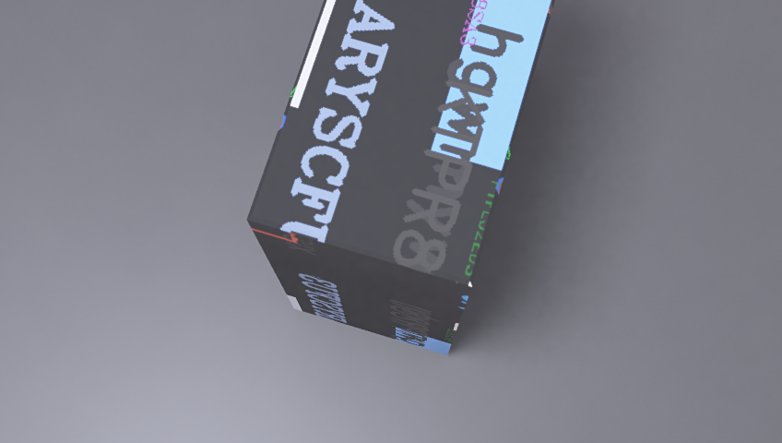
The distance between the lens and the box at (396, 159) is 19.5 centimetres.
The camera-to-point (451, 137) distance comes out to 19.6 centimetres.
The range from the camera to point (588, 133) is 29.8 centimetres.
